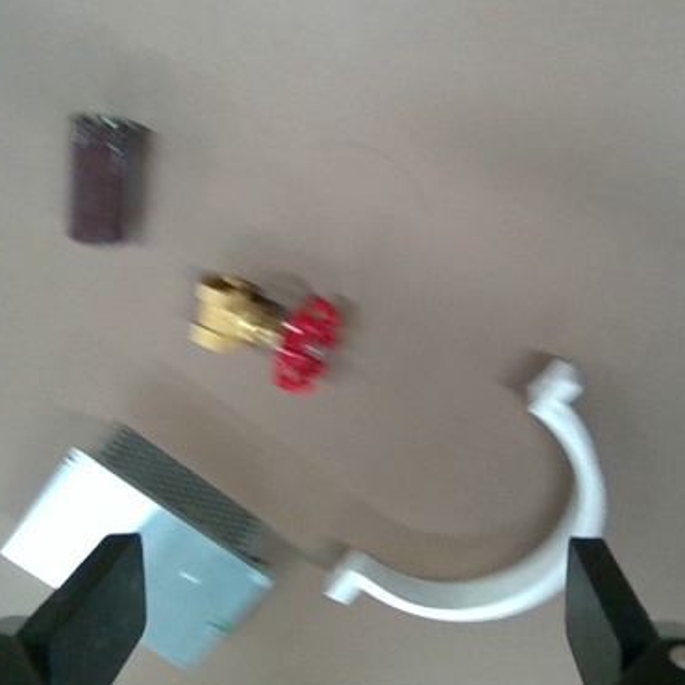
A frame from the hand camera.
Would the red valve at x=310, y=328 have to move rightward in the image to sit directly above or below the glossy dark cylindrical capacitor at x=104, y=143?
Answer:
no
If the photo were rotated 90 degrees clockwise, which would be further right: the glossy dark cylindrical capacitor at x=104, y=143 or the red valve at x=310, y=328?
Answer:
the glossy dark cylindrical capacitor
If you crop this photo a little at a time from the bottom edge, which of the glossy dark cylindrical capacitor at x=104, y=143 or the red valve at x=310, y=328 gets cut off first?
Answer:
the red valve
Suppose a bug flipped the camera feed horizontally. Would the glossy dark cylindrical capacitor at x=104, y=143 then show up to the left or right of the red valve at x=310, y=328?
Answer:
right
